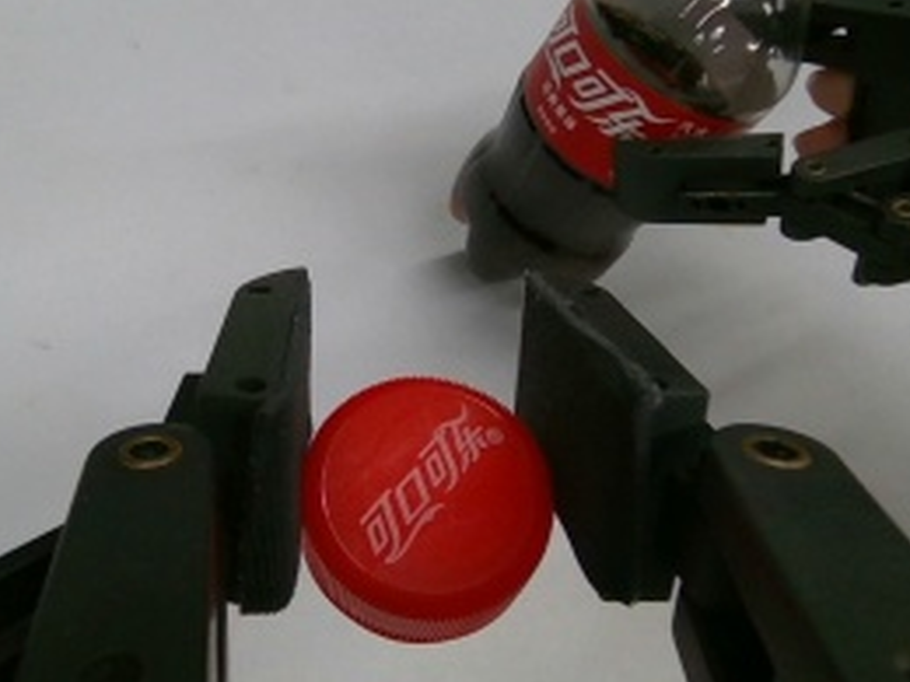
Q1. Give the depth of the red label relative to the camera. Use a full sentence.
A1. The range from the camera to the red label is 21.3 centimetres.

Q2. depth of the bottle
Use a full sentence.
A2. Judging by eye, the bottle is 19.9 centimetres from the camera.

Q3. Would a 7 centimetres slot accommodate the red cap at (x=428, y=512) widthwise?
A3. Yes.

Q4. Using depth, how far is the bottle at (x=666, y=61) from the red cap at (x=428, y=512)? Use a full sentence.
A4. As the crow flies, the bottle at (x=666, y=61) to the red cap at (x=428, y=512) is 16.2 centimetres.

